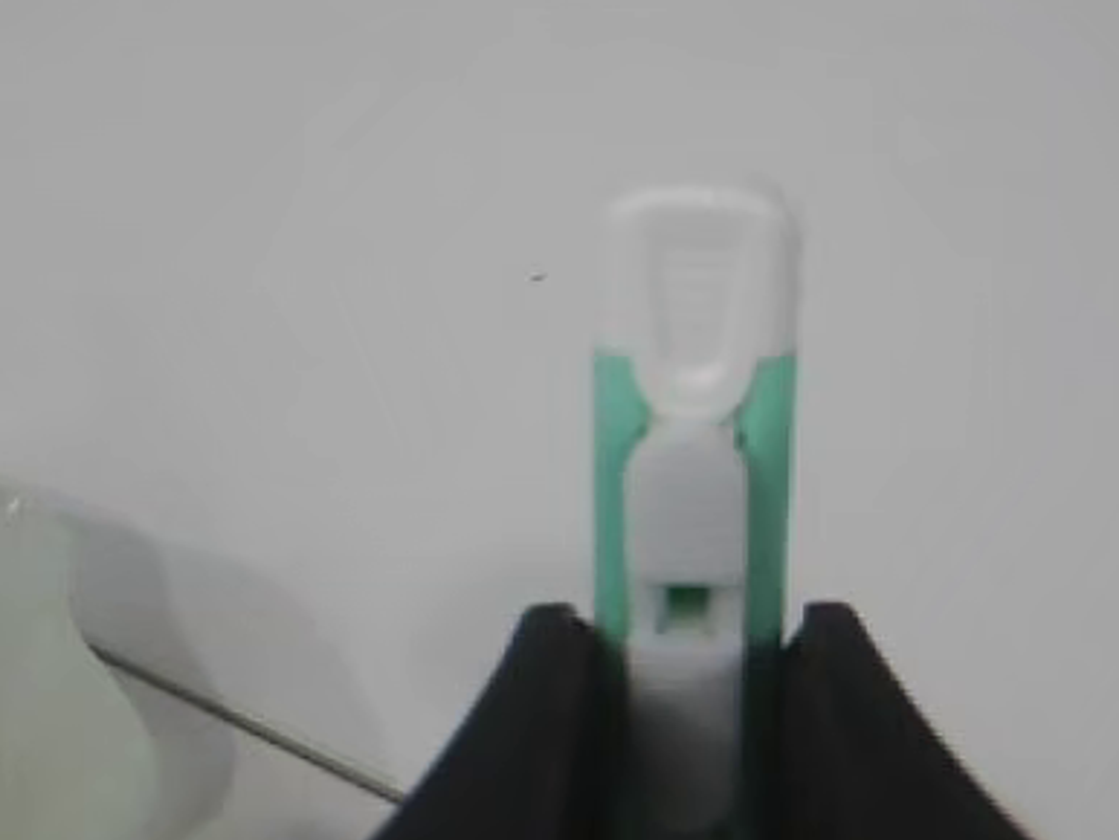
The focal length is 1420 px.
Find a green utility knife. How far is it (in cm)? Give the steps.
Location: (697, 351)
Endpoints: (610, 640), (778, 645)
Apparent size = √((778 - 610)² + (645 - 640)²) = 168 px
Real size ≈ 1.3 cm
Depth = focal length · real size / apparent size = 1420 · 1.3 / 168 = 11.0 cm
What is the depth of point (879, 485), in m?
0.386
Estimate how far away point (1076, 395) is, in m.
0.411
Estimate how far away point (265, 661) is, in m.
0.345
